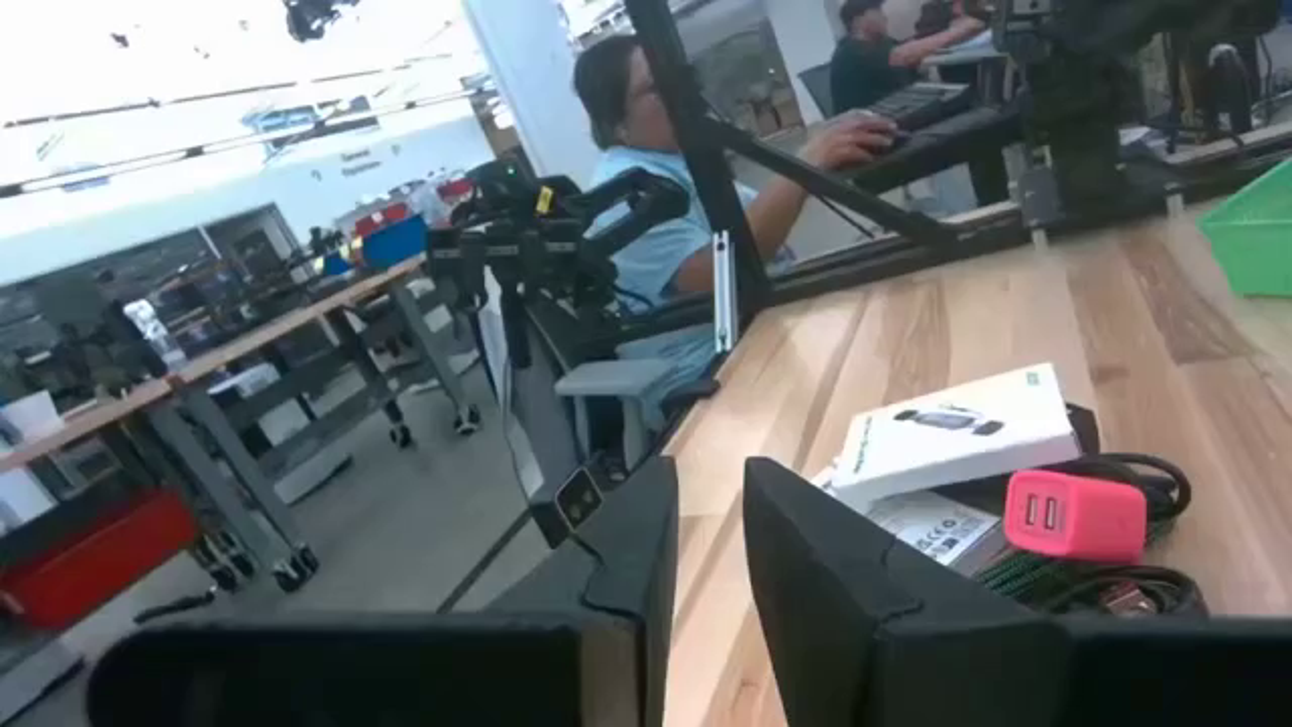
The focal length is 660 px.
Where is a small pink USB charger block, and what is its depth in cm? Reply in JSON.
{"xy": [1074, 515], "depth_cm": 25.7}
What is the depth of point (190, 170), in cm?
379.1
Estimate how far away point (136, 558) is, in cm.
239.1
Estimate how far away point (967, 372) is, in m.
0.483
